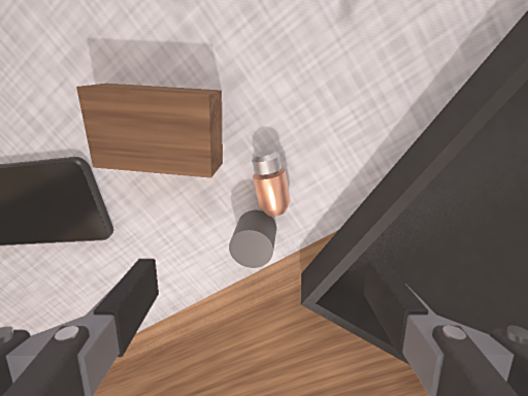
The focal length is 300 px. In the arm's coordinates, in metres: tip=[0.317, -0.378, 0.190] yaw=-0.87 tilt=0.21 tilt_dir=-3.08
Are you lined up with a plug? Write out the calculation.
Plug: at (270, 183)
Going straight down, the gripper lands at: (279, 184)
Offset right in the picture ≈ -0.005 m
Offset up in the picture ≈ 0.002 m
Picture right, in the arm's axes = (cos(yaw), sin(yaw)) = (cos(-0.87), sin(-0.87)) = (0.645, -0.764)
Picture up, in the arm's axes = (-sin(yaw), cos(yaw)) = (0.764, 0.645)
Move = offset right × picture right + offset up × picture up = -0.005 × (0.645, -0.764) + 0.002 × (0.764, 0.645) = (-0.002, 0.005) m
Goal = tip + move = (0.317, -0.378) + (-0.002, 0.005) = (0.315, -0.373) m
Distance to move = √((-0.002)² + 0.005²) = 0.005 m
Lined up (within 0.02 m)? 0.005 < 0.02, so yes
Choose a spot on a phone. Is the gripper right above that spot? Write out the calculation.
Phone: at (51, 203)
Going straight down, the gripper lands at: (279, 184)
Offset right in the picture ≈ -0.179 m
Offset up in the picture ≈ -0.029 m
Picture right, in the arm's axes = (cos(yaw), sin(yaw)) = (cos(-0.87), sin(-0.87)) = (0.645, -0.764)
Picture up, in the arm's axes = (-sin(yaw), cos(yaw)) = (0.764, 0.645)
Move = offset right × picture right + offset up × picture up = -0.179 × (0.645, -0.764) + (-0.029) × (0.764, 0.645) = (-0.138, 0.118) m
Goal = tip + move = (0.317, -0.378) + (-0.138, 0.118) = (0.179, -0.260) m
Distance to move = √((-0.138)² + 0.118²) = 0.182 m
Lined up (within 0.02 m)? 0.182 ≥ 0.02, so no
